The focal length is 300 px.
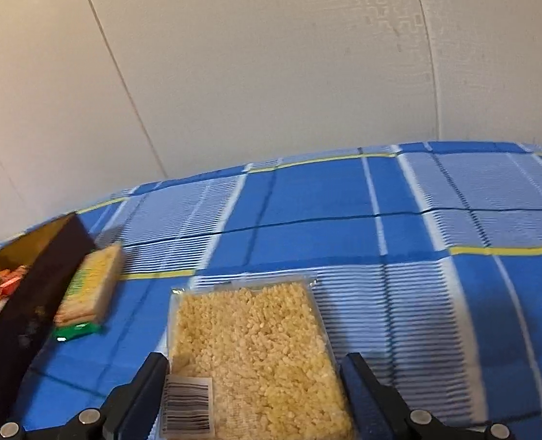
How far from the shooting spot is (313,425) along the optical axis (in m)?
0.082

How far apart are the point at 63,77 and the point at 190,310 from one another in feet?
1.468

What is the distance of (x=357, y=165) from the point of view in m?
0.289

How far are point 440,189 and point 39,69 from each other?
0.576 meters

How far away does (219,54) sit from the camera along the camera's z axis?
0.325m

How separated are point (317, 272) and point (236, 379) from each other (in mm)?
96

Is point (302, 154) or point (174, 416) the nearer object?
point (174, 416)

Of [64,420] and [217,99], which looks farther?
[217,99]

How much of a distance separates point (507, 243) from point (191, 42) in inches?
15.10

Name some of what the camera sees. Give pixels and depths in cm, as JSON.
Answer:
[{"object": "rice cake", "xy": [260, 364], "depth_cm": 10.7}]

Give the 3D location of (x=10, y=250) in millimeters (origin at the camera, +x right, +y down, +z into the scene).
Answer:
(-376, 23, 311)

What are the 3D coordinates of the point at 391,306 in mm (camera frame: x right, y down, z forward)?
(66, 44, 147)

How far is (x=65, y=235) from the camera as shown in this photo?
0.249 m

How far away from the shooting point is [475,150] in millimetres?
269

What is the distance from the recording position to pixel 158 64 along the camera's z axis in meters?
0.338

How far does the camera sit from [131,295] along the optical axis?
8.45 inches

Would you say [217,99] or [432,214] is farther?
[217,99]

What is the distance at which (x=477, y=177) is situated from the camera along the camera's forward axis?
22.9 cm
